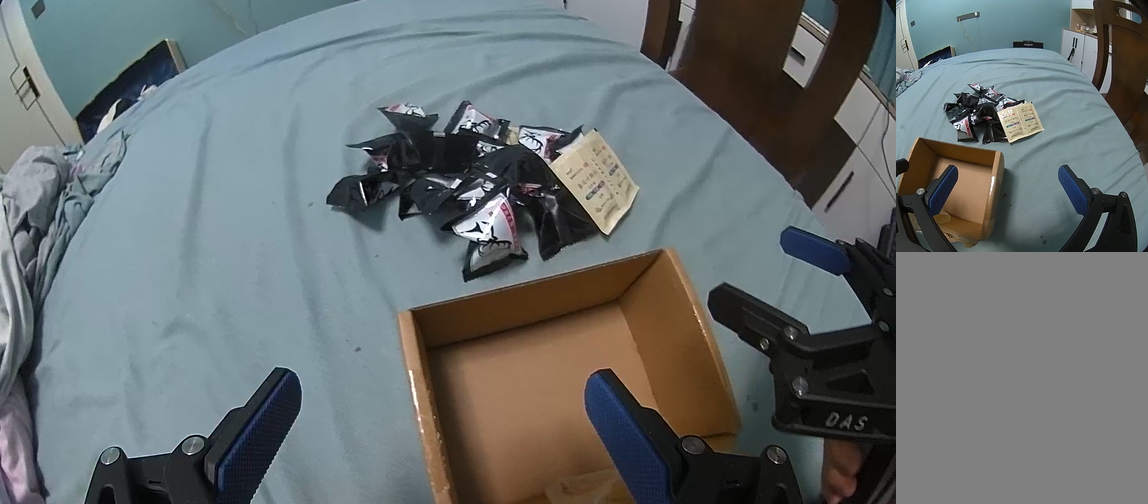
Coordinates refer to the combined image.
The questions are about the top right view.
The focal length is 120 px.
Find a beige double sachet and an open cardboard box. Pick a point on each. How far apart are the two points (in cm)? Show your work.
Beige double sachet: at (1021, 122), depth ≈ 26.8 cm
Open cardboard box: at (998, 170), depth ≈ 15.8 cm
Difference across the image ≈ 8.6 cm
Depth difference = 26.8 - 15.8 = 11.0 cm
Straight-line distance = sqrt(difference across the image^2 + depth difference^2) = sqrt(8.6^2 + 11.0^2) = 14.0 cm
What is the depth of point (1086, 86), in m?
0.407
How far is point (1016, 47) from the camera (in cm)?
134.8
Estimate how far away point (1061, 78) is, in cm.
43.4
